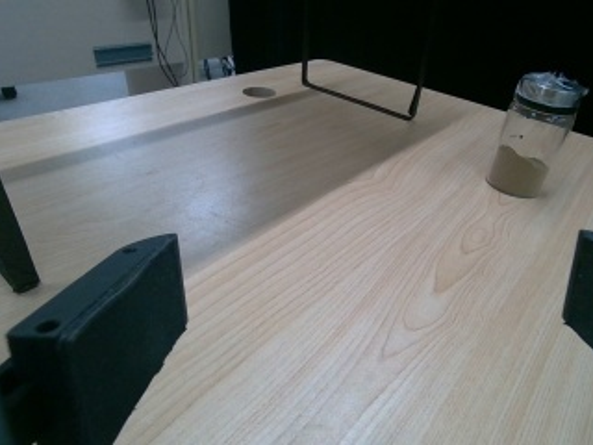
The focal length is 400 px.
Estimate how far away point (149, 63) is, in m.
1.570
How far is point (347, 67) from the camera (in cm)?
81.0
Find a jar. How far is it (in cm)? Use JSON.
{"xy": [532, 138], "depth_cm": 40.4}
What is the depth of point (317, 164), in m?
0.454
